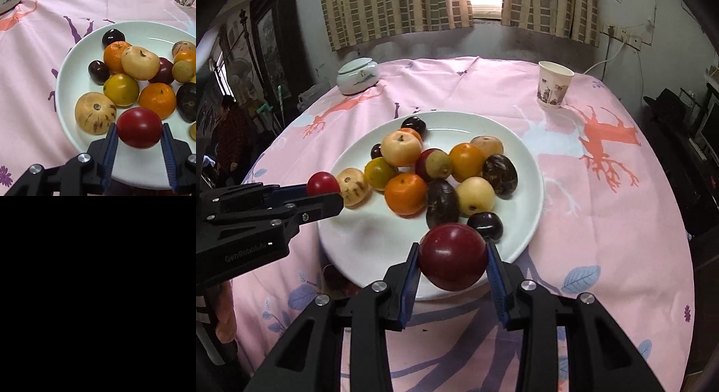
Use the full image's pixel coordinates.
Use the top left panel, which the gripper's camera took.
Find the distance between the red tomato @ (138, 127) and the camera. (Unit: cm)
About 10.3 centimetres from the camera.
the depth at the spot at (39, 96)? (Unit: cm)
I'd estimate 22.4 centimetres.
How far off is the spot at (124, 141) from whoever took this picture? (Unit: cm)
Roughly 11.2 centimetres.
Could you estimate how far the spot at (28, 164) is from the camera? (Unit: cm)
About 18.0 centimetres from the camera.
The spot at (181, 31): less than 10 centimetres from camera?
No.
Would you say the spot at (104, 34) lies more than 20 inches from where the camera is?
No.
